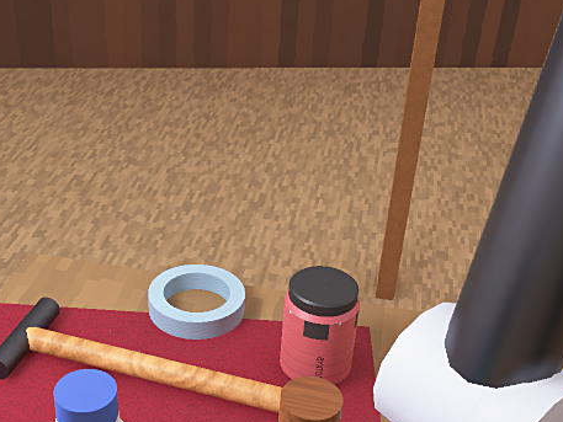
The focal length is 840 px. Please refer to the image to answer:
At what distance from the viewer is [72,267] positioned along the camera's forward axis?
1.011 meters

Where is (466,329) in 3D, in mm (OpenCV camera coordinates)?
(128, 82, 590)

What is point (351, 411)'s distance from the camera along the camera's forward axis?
32.74 inches

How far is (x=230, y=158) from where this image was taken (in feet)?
8.848

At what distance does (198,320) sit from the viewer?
90.0cm

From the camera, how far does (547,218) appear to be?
1.765 ft

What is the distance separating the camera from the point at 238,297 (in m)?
0.940

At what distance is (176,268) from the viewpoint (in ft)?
3.214

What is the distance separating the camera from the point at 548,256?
544mm

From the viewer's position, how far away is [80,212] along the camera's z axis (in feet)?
7.740
